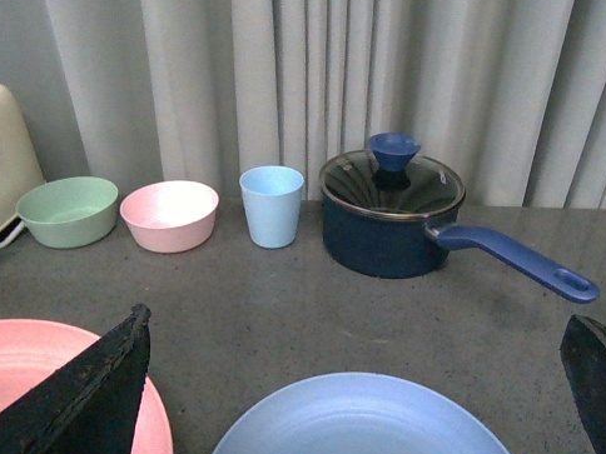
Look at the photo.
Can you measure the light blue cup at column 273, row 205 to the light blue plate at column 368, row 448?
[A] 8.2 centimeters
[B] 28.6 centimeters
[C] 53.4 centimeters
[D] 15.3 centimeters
[B]
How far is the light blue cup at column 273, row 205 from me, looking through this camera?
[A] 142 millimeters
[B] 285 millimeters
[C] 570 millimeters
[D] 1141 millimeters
[C]
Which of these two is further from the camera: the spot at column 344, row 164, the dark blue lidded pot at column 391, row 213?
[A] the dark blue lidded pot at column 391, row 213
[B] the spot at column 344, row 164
[B]
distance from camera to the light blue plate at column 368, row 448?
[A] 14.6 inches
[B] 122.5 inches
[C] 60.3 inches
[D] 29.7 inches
[A]
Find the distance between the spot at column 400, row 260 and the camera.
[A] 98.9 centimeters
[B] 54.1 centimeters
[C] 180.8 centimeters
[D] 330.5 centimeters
[B]
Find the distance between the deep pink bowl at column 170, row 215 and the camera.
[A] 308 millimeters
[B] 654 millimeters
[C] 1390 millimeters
[B]
